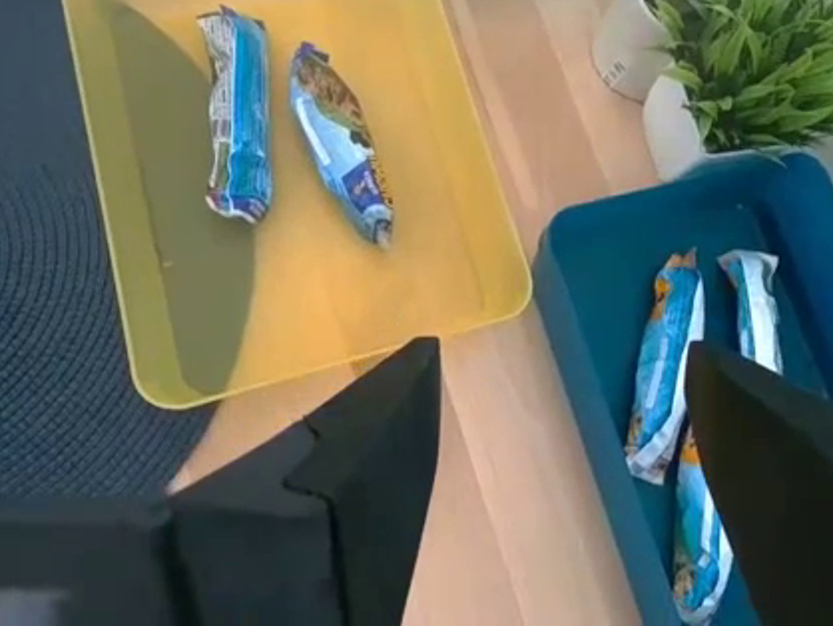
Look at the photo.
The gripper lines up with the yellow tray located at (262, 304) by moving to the left.
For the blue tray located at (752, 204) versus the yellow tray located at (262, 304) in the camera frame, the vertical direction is up.
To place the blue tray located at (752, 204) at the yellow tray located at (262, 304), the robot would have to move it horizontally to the left in the image.
